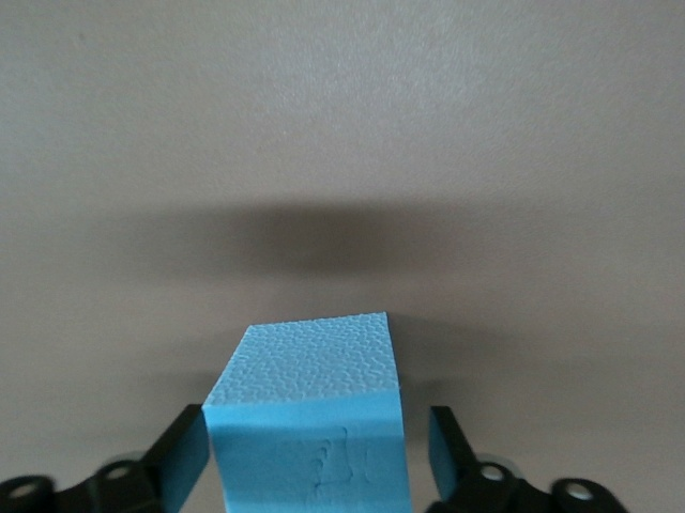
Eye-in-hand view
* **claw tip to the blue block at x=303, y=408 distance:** 4 cm
